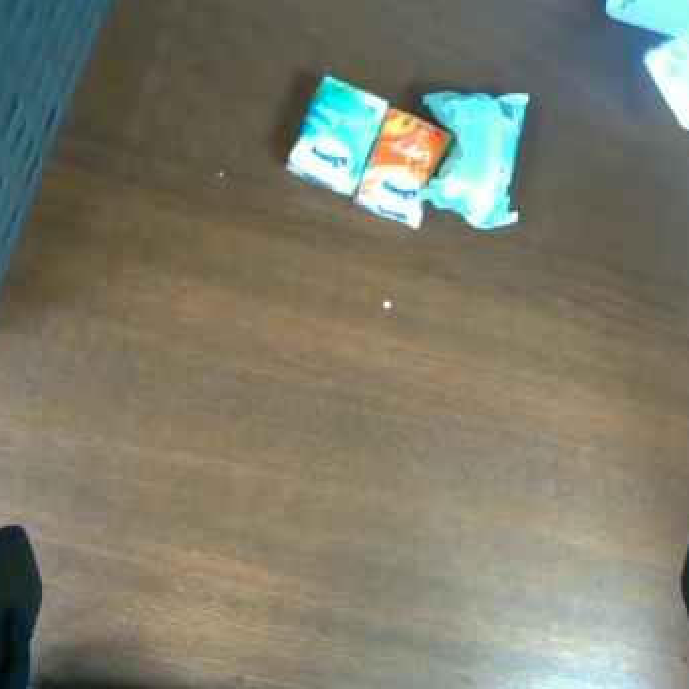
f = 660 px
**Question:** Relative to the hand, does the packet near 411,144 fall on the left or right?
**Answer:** Pretty sure it's right.

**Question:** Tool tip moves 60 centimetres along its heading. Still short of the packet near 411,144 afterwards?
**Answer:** No.

